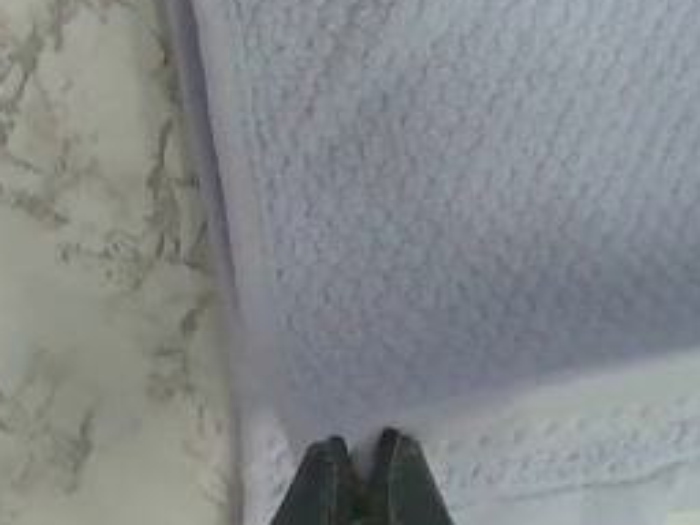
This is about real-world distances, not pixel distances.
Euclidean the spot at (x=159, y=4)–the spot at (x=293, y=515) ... 10 cm
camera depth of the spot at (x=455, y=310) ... 19 cm
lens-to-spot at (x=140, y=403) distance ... 19 cm
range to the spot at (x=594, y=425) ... 20 cm
